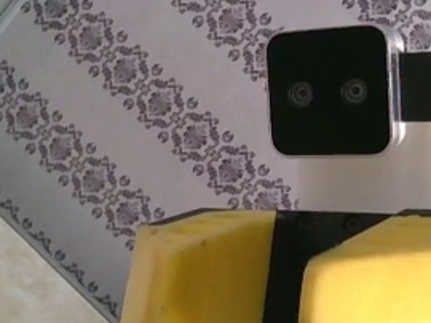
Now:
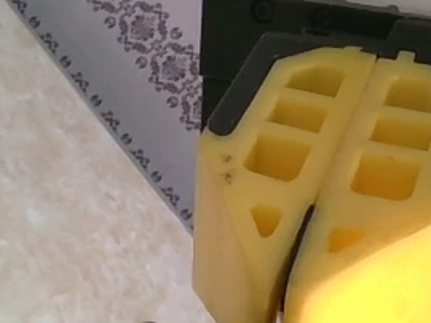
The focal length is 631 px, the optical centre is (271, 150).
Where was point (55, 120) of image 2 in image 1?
[13, 282]
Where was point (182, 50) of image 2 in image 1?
[132, 195]
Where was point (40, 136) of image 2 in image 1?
out of view
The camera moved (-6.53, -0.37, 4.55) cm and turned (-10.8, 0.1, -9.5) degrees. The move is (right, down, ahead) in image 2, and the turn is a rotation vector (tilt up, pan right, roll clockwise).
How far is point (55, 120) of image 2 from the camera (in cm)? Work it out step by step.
Same point in image 1: (13, 282)
Lens distortion: small
Corrected for the turn = (13, 282) rotated by (10.8, -0.1, 9.5) degrees = (7, 118)
Shift in x = 7 - 55 = -48 px
Pixels from centre = 7 - 271 = -264 px
Depth = (focal length * move right - pixels from centre * move ahead) / shift = (631 * (-6.53) - (-264) * 4.55) / (-48) = (-4120.43 - (-1201.2)) / (-48) = -2919.23 / (-48) = 60.8 cm
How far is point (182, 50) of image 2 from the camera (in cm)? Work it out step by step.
Same point in image 1: (132, 195)
Lens distortion: small
Corrected for the turn = (132, 195) rotated by (10.8, -0.1, 9.5) degrees = (134, 52)
Shift in x = 134 - 182 = -48 px
Pixels from centre = 134 - 271 = -137 px
Depth = (focal length * move right - pixels from centre * move ahead) / shift = (631 * (-6.53) - (-137) * 4.55) / (-48) = (-4120.43 - (-623.35)) / (-48) = -3497.08 / (-48) = 72.9 cm
